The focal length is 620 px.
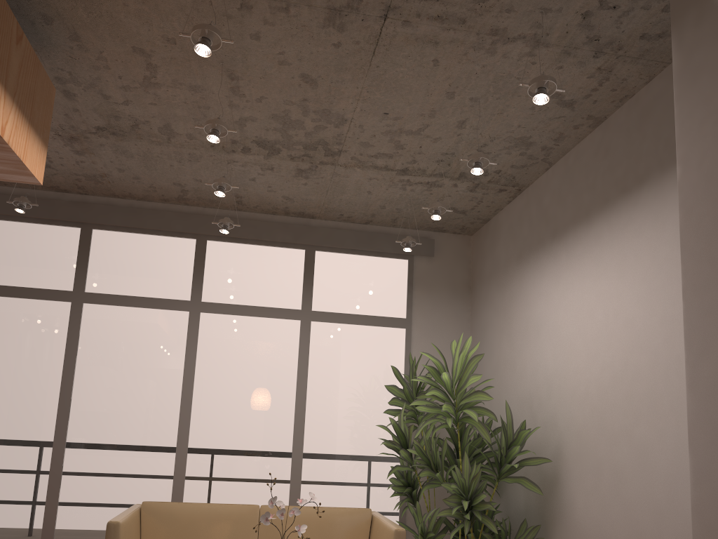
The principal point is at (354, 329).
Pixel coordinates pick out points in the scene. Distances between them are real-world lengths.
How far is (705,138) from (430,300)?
13.5 feet

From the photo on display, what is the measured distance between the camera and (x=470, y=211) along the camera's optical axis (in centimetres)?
560

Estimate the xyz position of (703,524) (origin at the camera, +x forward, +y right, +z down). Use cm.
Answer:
(186, 105, 59)

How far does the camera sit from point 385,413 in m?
5.53

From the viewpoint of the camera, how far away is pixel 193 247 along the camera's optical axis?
18.9 feet

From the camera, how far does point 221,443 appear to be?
553 centimetres

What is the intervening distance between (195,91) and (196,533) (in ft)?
9.42

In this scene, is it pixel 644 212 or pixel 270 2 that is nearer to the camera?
pixel 270 2

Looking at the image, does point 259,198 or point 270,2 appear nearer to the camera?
point 270,2

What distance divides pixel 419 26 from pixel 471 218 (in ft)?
9.22

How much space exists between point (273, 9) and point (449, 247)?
11.5 ft

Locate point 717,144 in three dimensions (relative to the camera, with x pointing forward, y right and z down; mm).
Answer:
(1927, 1131, -575)

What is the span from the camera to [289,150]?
457 centimetres

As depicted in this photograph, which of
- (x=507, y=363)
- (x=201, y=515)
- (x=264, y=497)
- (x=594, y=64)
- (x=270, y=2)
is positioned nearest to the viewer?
(x=270, y=2)

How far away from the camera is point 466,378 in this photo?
4.32 metres

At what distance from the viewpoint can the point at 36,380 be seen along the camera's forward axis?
5349 mm

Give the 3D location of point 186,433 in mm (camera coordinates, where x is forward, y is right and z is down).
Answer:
(5481, -1492, 918)

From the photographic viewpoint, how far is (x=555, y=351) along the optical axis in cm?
434

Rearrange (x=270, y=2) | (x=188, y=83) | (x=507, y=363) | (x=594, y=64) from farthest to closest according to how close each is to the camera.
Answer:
(x=507, y=363) > (x=188, y=83) > (x=594, y=64) > (x=270, y=2)

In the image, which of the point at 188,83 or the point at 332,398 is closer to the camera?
the point at 188,83

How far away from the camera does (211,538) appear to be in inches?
165

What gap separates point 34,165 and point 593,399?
3.46 meters

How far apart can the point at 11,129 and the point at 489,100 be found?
262 centimetres
